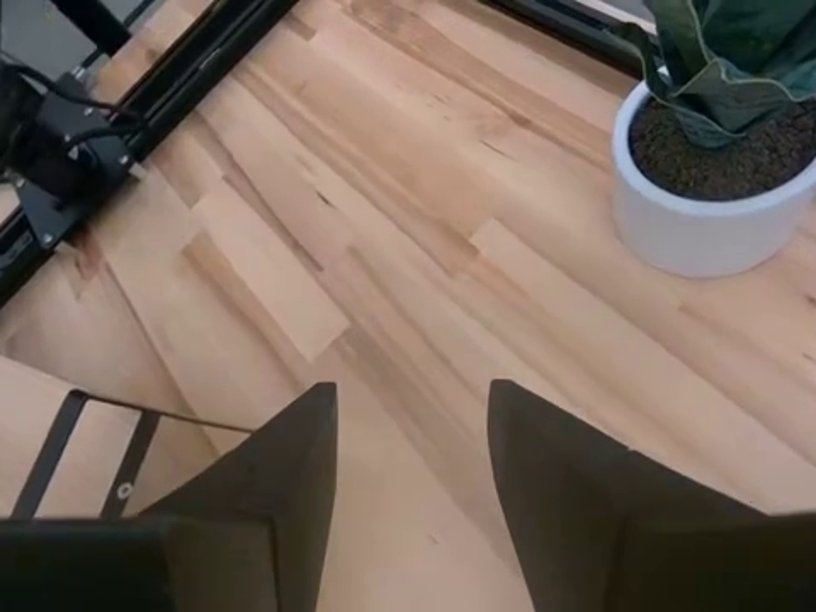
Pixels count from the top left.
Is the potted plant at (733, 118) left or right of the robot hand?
Right
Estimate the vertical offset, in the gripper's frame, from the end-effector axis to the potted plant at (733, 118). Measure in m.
Up by 0.051 m
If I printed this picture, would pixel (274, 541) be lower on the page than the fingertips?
Yes
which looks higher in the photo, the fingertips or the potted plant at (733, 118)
The potted plant at (733, 118)
